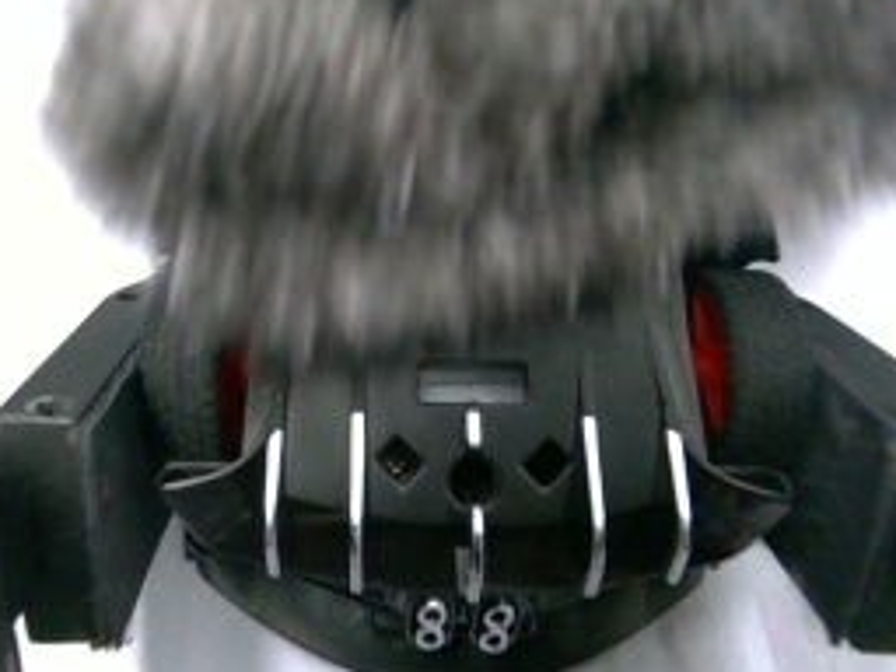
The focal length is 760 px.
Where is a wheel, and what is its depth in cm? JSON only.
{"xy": [754, 351], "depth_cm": 7.2}
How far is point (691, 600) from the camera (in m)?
0.086
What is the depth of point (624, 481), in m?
0.066
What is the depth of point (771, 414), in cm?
7.1
